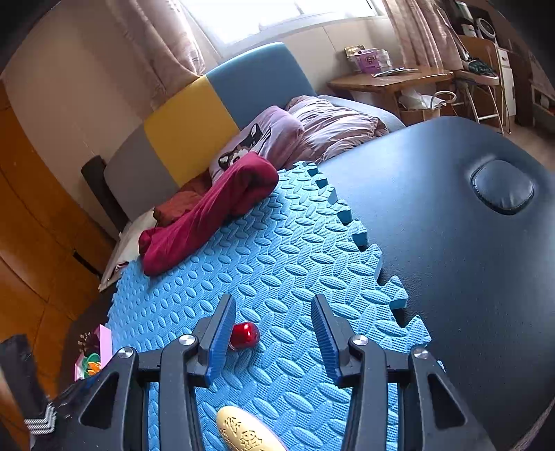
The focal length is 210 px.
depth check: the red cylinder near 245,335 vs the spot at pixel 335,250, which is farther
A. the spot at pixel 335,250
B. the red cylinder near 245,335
A
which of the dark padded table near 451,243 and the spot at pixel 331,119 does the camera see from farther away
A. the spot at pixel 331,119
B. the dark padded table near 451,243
A
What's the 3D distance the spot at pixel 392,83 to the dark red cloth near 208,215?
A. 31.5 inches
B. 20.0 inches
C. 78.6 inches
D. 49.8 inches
A
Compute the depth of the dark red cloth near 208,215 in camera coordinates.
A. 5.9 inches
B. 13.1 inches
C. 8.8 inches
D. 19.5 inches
B
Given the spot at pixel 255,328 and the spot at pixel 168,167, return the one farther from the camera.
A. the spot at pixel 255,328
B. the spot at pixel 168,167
B
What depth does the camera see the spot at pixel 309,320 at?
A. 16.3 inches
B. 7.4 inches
B
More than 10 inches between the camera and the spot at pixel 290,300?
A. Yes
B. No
B
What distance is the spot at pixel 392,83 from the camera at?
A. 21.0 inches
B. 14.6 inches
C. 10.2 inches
A
